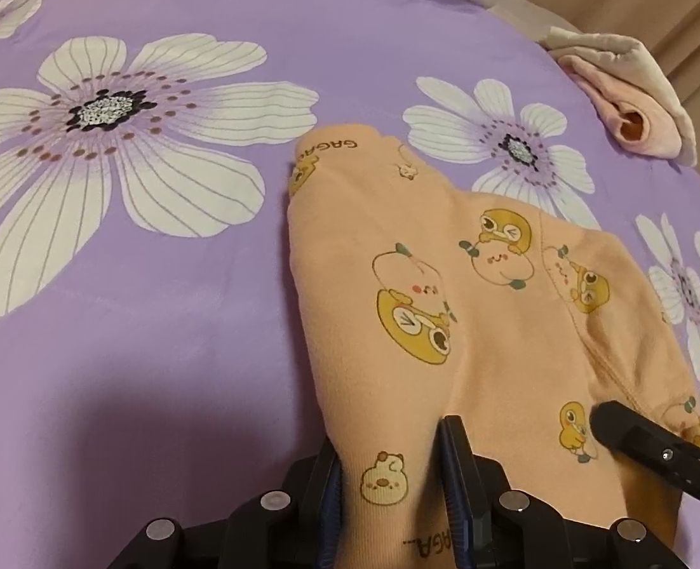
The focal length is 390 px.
**Question:** Give me the range from the camera to the small peach garment seen at (467, 305).
**Answer:** 0.153 meters

**Question:** Tell me which of the spot at (634, 49) and the purple flowered bedsheet seen at (118, 369) sits nearer to the lens.
**Answer:** the purple flowered bedsheet seen at (118, 369)

**Question:** Is the spot at (134, 215) further away from the camera than the rolled pink cloth seen at (632, 102)?
**Answer:** no

**Question:** Which sits in front relative to the camera, the spot at (115, 491) or the spot at (393, 19)?
**Answer:** the spot at (115, 491)

**Question:** At what distance from the camera does the spot at (559, 297) appear?
**Answer:** 0.175 meters

